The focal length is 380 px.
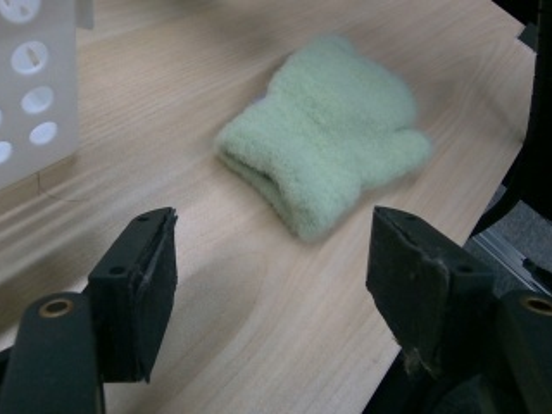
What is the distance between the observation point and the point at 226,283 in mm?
136

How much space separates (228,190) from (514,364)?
116 millimetres

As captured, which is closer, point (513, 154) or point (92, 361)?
point (92, 361)

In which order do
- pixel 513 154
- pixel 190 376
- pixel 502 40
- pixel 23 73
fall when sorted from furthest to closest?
1. pixel 502 40
2. pixel 513 154
3. pixel 190 376
4. pixel 23 73

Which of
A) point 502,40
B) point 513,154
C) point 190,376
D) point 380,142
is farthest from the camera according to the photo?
point 502,40

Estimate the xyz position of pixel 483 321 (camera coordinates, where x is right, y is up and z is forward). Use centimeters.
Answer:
(3.8, -2.1, 7.2)

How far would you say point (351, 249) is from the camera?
0.542 feet

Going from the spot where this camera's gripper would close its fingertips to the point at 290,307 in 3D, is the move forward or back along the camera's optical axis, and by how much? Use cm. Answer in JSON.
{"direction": "forward", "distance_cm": 2.7}

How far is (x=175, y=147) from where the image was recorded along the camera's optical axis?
15.7cm

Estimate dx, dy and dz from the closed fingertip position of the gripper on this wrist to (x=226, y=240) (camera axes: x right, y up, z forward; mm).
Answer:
(-19, -5, 30)

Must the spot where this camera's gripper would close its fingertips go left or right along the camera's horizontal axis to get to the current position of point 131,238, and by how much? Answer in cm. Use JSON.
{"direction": "left", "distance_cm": 3.1}

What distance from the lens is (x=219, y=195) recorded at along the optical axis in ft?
0.50

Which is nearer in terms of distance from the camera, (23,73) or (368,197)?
(23,73)

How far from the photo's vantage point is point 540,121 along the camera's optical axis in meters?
0.26

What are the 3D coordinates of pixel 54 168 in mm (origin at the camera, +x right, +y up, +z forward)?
(-82, 14, 131)

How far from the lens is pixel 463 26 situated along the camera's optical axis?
1.052ft

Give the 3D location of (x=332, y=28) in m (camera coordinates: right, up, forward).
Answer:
(0.037, 0.118, 0.251)

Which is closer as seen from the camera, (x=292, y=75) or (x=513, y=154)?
(x=292, y=75)

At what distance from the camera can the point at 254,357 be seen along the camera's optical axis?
12.6 centimetres

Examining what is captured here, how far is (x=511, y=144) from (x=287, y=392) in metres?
0.22

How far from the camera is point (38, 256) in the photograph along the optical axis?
11.5 cm

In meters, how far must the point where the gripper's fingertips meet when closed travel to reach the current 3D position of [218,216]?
0.04

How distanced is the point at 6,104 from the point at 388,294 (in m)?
0.11

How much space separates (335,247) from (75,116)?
112 mm

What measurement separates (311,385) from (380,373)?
2.9 centimetres

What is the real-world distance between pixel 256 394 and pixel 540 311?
8.6 cm

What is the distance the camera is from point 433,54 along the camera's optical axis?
282mm
